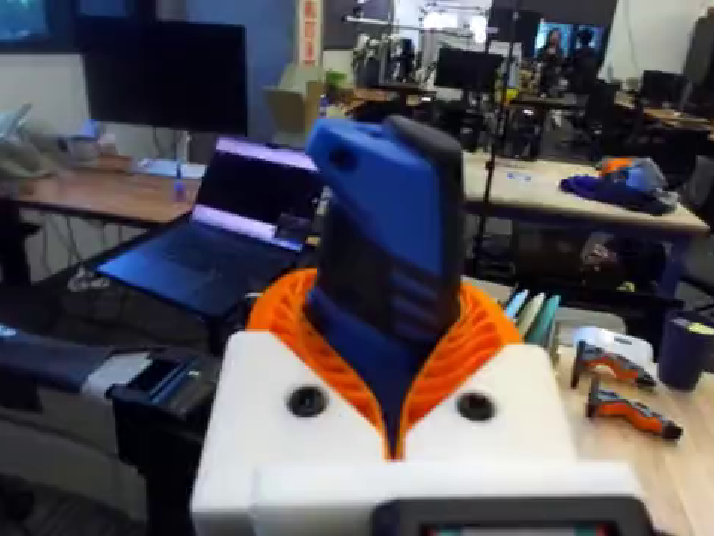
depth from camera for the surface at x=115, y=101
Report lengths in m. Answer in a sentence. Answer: The depth of the surface at x=115, y=101 is 1.92 m.
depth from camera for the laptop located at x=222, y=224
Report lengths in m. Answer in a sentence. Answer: The depth of the laptop located at x=222, y=224 is 1.15 m.
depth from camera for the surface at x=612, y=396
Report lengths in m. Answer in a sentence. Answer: The depth of the surface at x=612, y=396 is 0.73 m.
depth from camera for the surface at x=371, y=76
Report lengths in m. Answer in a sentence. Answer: The depth of the surface at x=371, y=76 is 4.62 m.
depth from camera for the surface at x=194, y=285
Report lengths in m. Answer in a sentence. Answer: The depth of the surface at x=194, y=285 is 0.97 m.
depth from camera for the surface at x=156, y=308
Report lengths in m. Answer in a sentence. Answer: The depth of the surface at x=156, y=308 is 2.58 m.
